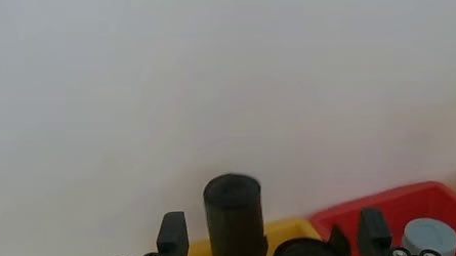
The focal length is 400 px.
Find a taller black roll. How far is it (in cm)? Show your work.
Position in the image: (232, 197)
Opposite edges: (211, 245), (264, 238)
Size in the image = sqrt((264 - 211)^2 + (245 - 238)^2) = 53 px
Real size ≈ 4.2 cm
Distance = focal length * real size / size in the image = 400 * 4.2 / 53 = 31.7 cm
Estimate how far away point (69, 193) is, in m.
0.312
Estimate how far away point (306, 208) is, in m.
0.436
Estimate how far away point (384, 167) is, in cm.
45.9
